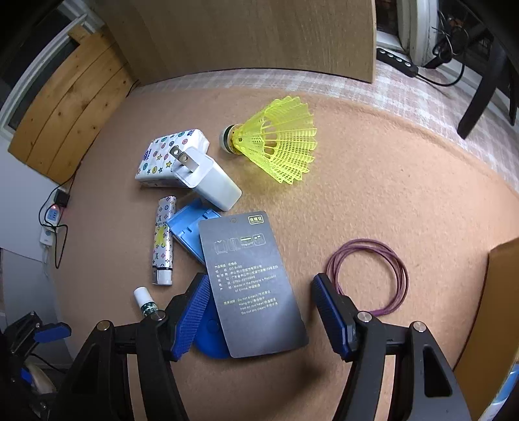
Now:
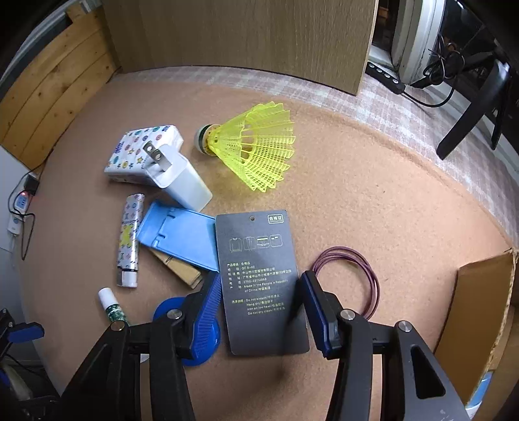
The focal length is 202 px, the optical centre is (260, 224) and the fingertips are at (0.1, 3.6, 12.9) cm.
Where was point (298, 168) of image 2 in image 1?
[323, 159]
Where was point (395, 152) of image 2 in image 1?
[416, 135]
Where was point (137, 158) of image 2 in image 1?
[165, 163]
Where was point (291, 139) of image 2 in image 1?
[313, 132]
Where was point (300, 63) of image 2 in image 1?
[313, 57]
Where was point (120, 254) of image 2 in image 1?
[155, 254]
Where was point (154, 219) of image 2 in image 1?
[187, 219]
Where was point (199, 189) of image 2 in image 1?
[228, 187]
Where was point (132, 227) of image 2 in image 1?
[166, 228]
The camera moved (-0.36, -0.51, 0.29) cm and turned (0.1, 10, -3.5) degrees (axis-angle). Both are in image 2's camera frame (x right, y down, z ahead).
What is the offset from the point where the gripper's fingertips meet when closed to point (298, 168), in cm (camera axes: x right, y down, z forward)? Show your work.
In image 1: (323, 159)
Lens distortion: small
Without the rotation = (323, 159) rotated by (-0.1, -10, 3.5) degrees = (290, 165)
Parallax in x = 290 - 298 = -8 px, too small to triangulate
Depth ≈ 14.9 cm
Right of the camera ≈ 2.9 cm
Down from the camera ≈ -4.3 cm
From the fingertips = (right, down, depth) - fingertips = (2.9, -4.3, 14.9) - (0.1, 3.6, 12.9) = (2.8, -7.9, 2.0) cm
Between the fingers? no
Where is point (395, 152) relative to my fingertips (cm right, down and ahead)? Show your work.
In image 1: (416, 135)
Lens distortion: too large to triangulate
Depth ≈ 14.2 cm
Right of the camera ≈ 12.0 cm
Down from the camera ≈ -6.5 cm
From the fingertips = (right, down, depth) - fingertips = (12.0, -6.5, 14.2) - (0.1, 3.6, 12.9) = (11.9, -10.1, 1.3) cm
Between the fingers? no
